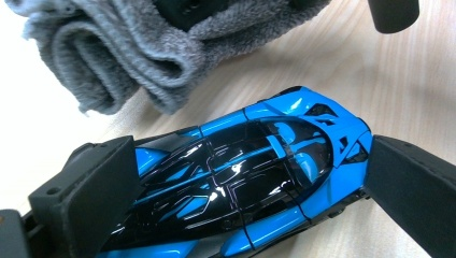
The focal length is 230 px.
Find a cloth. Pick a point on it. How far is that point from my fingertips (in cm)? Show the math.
Where the fingertips would meet: pixel (248, 144), depth ≈ 11.4 cm
Cloth: pixel (113, 48), depth ≈ 10.4 cm
Ahead = object depth - fingertip depth = 10.4 - 11.4 = -1.0 cm
Right of the fingertips ≈ -6.1 cm
Down from the fingertips ≈ -4.3 cm
Total distance = √(ahead² + right² + down²) = √((-1.0)² + (-6.1)² + (-4.3)²) = 7.5 cm
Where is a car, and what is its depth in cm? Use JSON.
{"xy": [248, 175], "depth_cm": 9.6}
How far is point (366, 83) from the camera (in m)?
0.17
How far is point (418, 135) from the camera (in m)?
0.15
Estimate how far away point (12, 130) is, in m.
0.14
